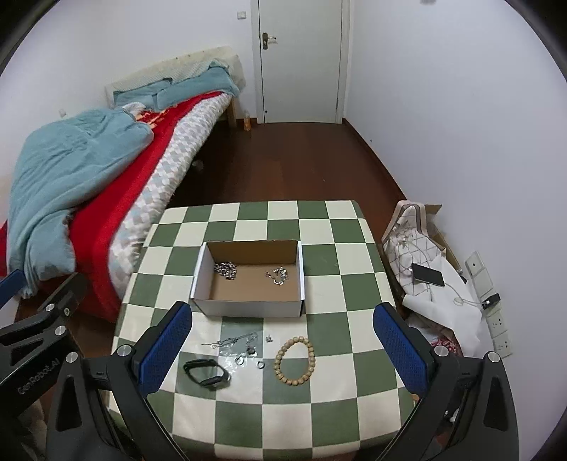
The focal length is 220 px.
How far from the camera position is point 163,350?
7.4 cm

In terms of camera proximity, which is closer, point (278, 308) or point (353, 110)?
point (278, 308)

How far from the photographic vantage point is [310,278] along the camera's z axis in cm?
40.7

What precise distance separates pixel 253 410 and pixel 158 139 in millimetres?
1027

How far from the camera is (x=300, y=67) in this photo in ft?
5.206

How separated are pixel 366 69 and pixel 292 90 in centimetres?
79.3

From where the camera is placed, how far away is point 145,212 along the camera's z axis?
0.543 m

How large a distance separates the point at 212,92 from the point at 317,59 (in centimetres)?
104.2

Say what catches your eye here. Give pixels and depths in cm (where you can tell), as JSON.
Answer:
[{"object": "thin silver chain", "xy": [230, 341]}, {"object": "bed", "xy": [89, 177]}, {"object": "cardboard box", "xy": [248, 280], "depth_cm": 40.3}, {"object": "checked table", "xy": [319, 422], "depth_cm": 23.8}]

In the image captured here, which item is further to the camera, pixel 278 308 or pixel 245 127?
pixel 245 127

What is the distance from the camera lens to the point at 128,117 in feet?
2.339

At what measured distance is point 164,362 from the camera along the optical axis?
0.073 m

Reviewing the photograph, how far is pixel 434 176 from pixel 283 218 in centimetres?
83.0

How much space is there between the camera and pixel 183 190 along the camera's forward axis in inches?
51.47

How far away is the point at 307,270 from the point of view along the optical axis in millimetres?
418

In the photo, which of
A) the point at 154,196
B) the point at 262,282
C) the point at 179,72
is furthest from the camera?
the point at 179,72

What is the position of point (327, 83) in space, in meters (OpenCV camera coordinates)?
(0.453, -1.554, 1.715)

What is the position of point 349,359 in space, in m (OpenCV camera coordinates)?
(0.109, 0.190, 0.304)
